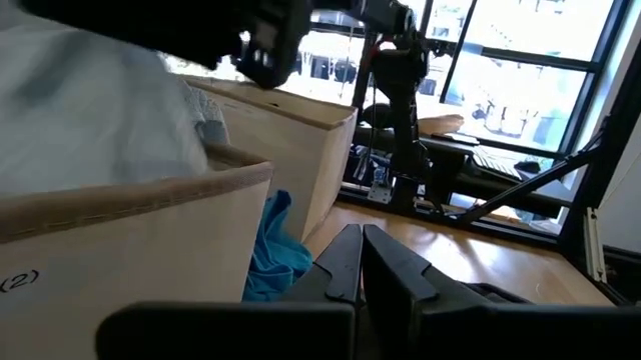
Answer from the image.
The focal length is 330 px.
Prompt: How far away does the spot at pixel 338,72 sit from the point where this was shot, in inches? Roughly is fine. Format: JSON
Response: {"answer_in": 117}

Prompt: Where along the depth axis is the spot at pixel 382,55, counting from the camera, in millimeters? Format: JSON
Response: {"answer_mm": 517}

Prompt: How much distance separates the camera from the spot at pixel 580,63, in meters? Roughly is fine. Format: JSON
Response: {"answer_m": 2.95}

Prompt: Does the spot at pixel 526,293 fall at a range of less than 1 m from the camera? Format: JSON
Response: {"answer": true}

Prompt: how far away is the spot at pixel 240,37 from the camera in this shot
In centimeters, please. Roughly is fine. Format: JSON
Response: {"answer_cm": 17}

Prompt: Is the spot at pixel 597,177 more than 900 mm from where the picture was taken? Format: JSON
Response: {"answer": false}

